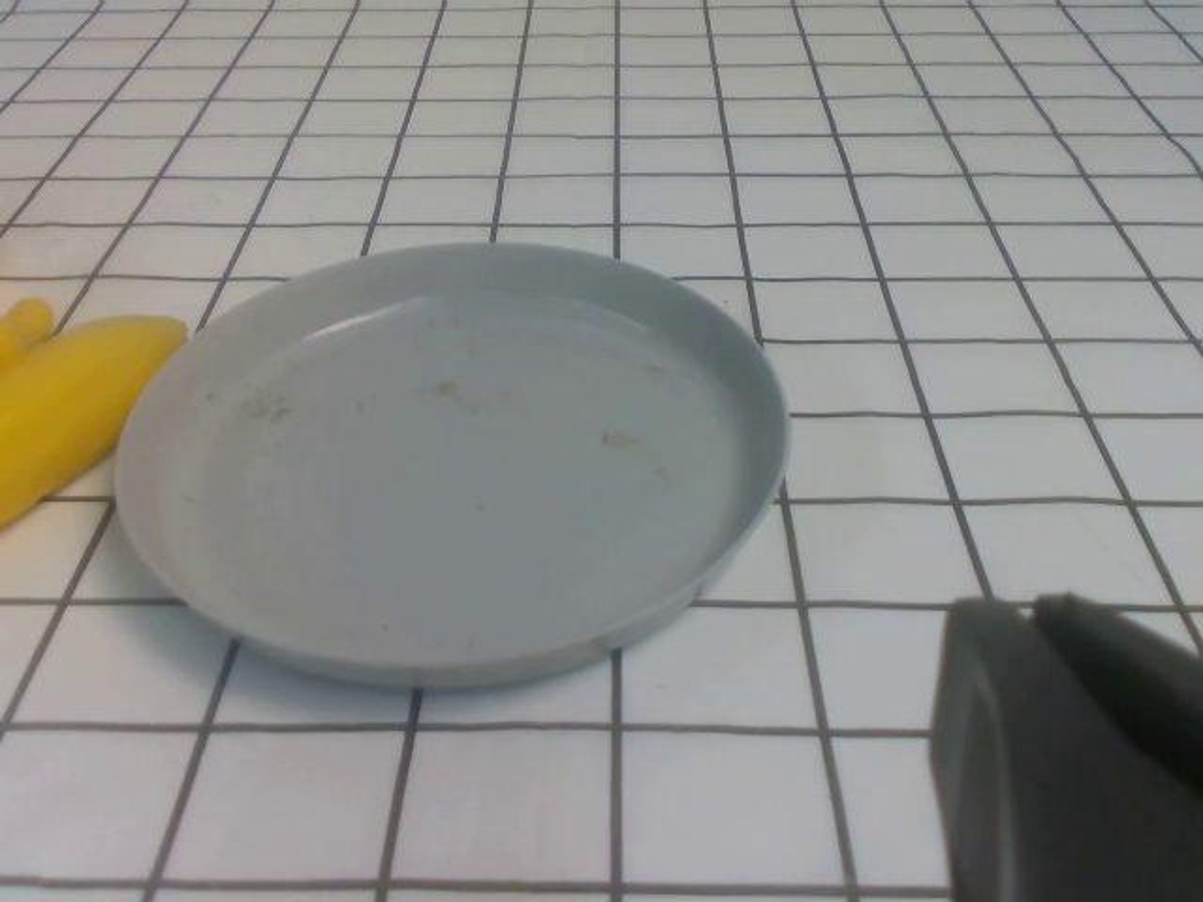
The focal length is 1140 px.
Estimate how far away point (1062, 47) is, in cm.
63.7
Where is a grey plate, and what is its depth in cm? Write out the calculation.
Position in the image: (453, 453)
Endpoints: (115, 466), (784, 466)
Size in pixels = 784 - 115 = 669 px
Actual size ≈ 19.2 cm
Distance from the camera = focal length × actual size / size in pixels = 1140 × 19.2 / 669 = 32.7 cm
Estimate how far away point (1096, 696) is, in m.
0.08
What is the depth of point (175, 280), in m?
0.45
